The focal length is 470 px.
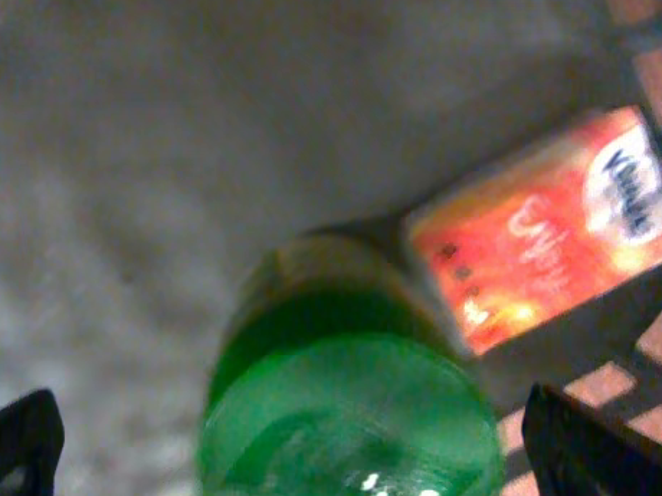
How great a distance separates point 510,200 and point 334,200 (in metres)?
0.056

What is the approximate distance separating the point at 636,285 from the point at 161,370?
0.176m

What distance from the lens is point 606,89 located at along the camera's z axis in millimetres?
150

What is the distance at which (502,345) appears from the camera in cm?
18.6

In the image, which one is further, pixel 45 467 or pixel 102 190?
pixel 102 190

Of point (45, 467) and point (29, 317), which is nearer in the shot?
point (45, 467)

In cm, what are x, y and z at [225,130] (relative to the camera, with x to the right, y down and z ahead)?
(-3.5, -3.9, 15.4)

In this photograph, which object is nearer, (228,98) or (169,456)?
(228,98)

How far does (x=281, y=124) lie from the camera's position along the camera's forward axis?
154 mm

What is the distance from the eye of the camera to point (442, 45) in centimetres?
15.1

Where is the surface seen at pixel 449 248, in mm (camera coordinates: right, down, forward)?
(38, 0, 155)

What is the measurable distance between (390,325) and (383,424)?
2.0 cm

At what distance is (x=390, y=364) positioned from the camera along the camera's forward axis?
0.092 metres

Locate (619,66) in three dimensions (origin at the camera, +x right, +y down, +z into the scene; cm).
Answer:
(8.6, -5.4, 14.5)

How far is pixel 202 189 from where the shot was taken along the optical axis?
159 millimetres

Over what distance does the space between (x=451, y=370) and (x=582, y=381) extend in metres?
0.106

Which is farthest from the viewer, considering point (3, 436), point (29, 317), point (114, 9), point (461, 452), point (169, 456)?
point (169, 456)

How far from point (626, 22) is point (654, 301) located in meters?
0.092

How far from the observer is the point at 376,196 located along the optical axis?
0.163 metres

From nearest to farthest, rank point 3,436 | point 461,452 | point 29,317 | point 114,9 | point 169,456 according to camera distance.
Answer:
point 3,436 → point 461,452 → point 114,9 → point 29,317 → point 169,456

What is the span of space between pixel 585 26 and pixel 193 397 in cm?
18.5

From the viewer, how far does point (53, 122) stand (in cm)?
14.8

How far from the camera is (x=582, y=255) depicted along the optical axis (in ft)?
0.510
